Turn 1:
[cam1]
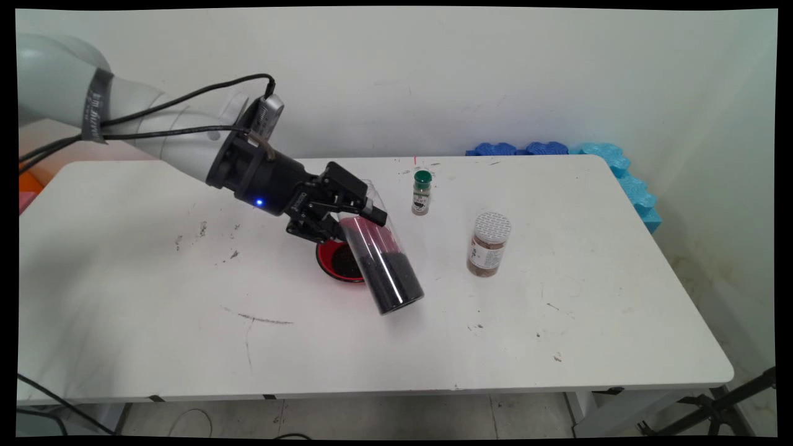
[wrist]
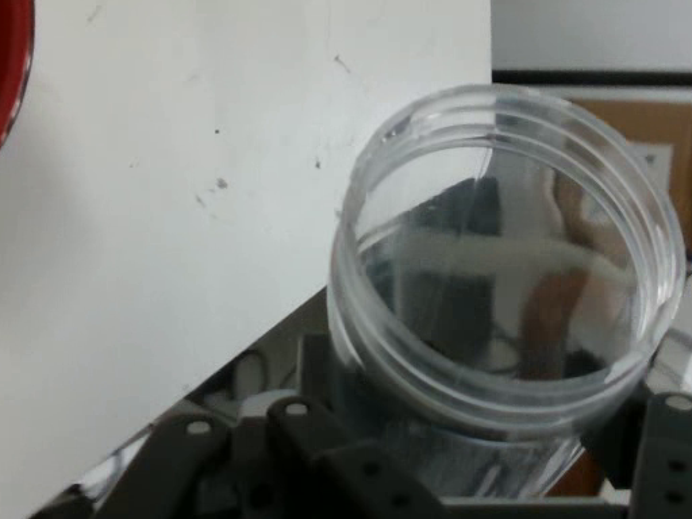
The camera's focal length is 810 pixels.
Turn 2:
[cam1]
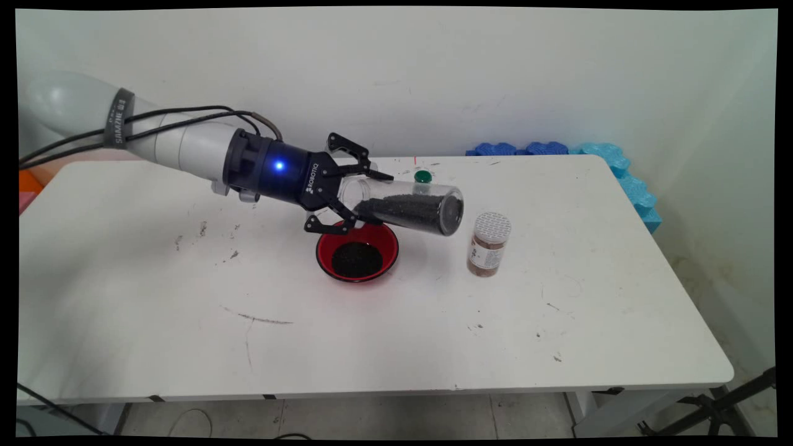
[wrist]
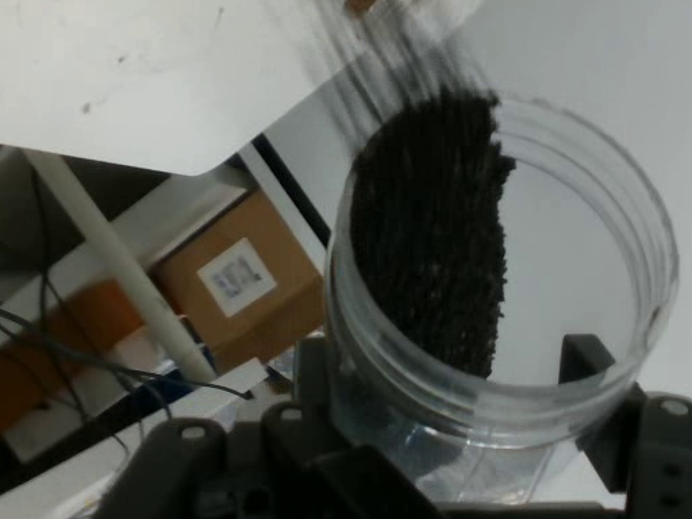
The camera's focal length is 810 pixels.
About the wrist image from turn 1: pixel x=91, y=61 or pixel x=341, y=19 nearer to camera pixel x=91, y=61
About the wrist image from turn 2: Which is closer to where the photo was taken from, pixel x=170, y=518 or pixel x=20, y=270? pixel x=170, y=518
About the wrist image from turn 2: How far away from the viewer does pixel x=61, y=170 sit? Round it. 114 cm
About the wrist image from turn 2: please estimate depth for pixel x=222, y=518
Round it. 14 cm
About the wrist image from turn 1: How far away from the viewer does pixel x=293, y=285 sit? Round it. 53 cm
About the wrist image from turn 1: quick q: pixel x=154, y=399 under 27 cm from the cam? no
